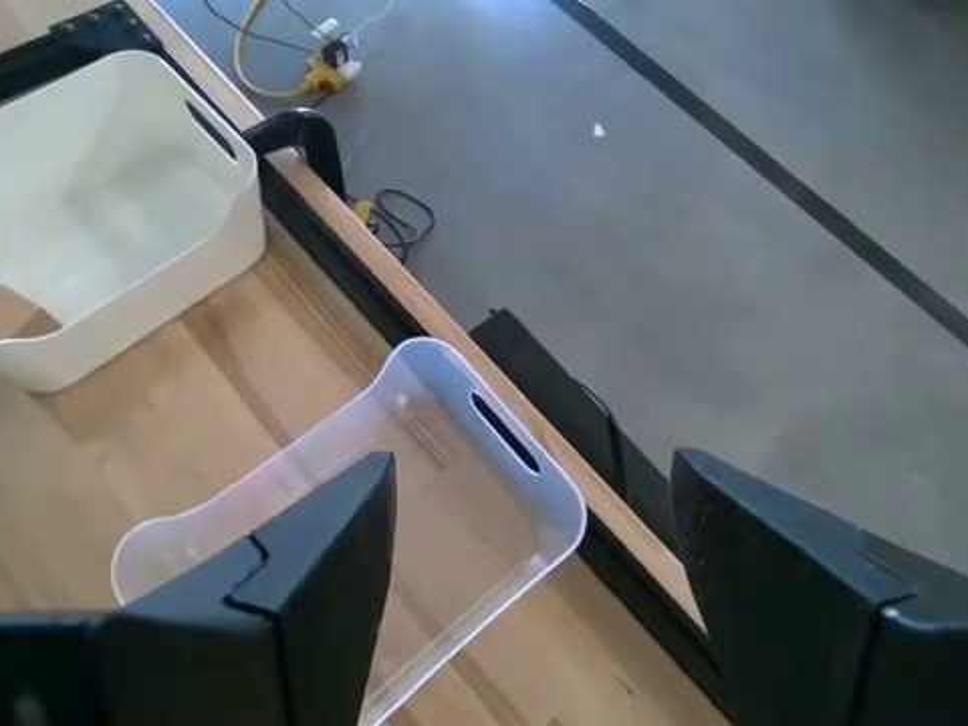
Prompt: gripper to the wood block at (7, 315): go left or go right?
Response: left

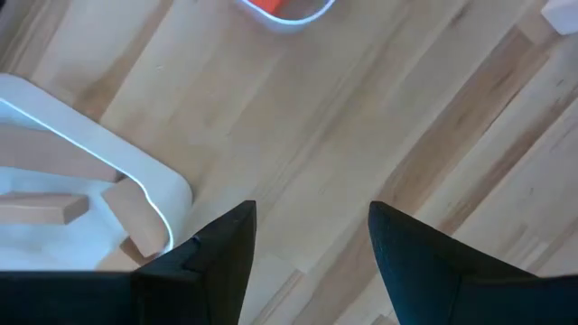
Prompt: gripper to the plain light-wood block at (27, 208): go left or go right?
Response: left

